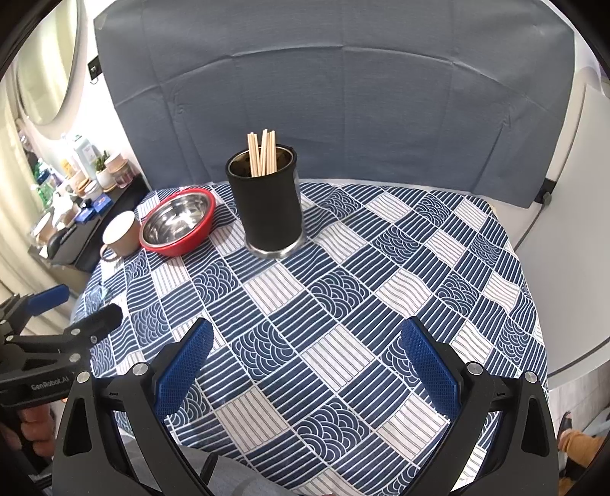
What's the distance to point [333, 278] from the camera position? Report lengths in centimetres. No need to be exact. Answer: 37 centimetres from the camera.
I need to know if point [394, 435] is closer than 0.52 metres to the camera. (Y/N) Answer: Y
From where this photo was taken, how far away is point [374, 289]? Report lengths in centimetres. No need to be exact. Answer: Maybe 36 centimetres.
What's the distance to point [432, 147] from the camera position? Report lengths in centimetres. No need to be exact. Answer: Roughly 42 centimetres.
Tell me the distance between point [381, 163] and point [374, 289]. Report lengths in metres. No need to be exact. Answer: My estimate is 0.29 metres.
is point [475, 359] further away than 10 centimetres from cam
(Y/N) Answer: Y
